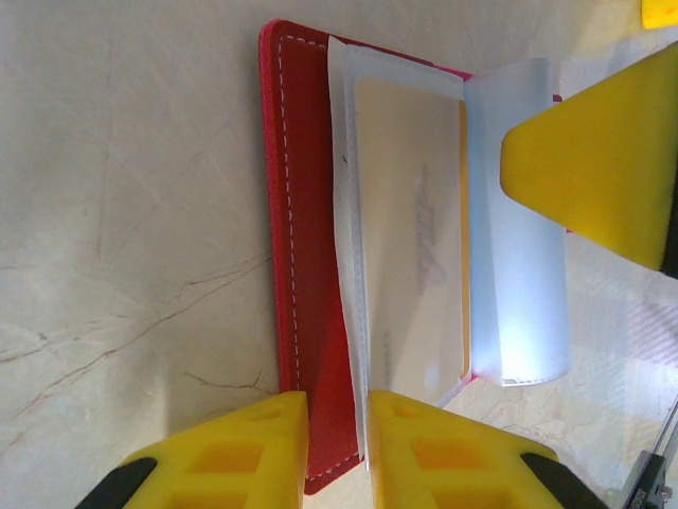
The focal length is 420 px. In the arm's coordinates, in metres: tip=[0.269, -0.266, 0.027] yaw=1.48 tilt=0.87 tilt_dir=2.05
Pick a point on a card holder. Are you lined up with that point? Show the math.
Card holder: at (306, 266)
Spot straight below the gripper: (327, 409)
Gap right in the picture ≈ -0.007 m
Gap up in the picture ≈ 0.033 m
Picture right, in the arm's axes = (cos(yaw), sin(yaw)) = (cos(1.48), sin(1.48)) = (0.091, 0.996)
Picture up, in the arm's axes = (-sin(yaw), cos(yaw)) = (-0.996, 0.091)
Move = gap right × picture right + gap up × picture up = -0.007 × (0.091, 0.996) + 0.033 × (-0.996, 0.091) = (-0.034, -0.004) m
New position = tip + move = (0.269, -0.266) + (-0.034, -0.004) = (0.235, -0.270) m
Distance to move = √((-0.034)² + (-0.004)²) = 0.034 m
Lined up (within 0.02 m)? 0.034 ≥ 0.02, so no
